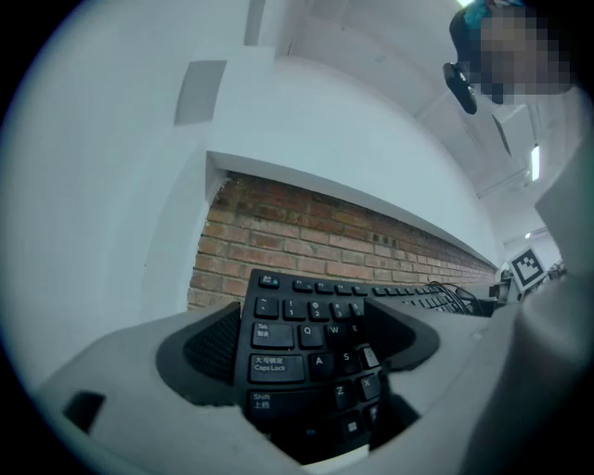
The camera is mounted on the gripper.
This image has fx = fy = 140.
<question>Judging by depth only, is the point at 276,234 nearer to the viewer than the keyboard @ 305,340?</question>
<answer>no</answer>
